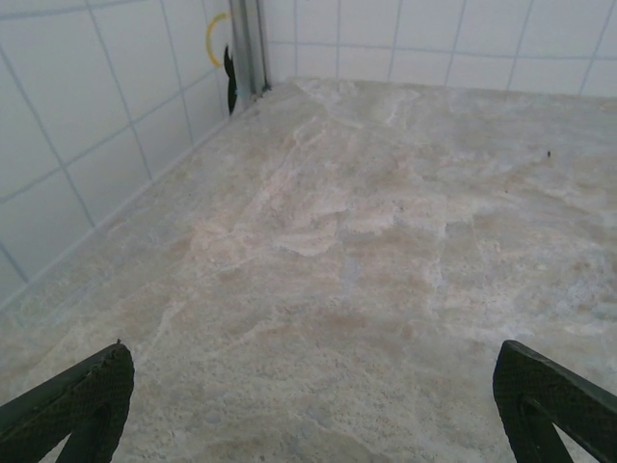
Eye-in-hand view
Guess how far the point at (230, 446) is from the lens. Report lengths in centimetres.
15.2
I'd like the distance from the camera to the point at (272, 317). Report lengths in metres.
0.201
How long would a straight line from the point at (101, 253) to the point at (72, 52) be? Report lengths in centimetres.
16.3
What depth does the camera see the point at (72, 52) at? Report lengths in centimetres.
28.7
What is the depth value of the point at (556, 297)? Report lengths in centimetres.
20.3
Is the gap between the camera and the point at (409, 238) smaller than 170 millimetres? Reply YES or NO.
NO
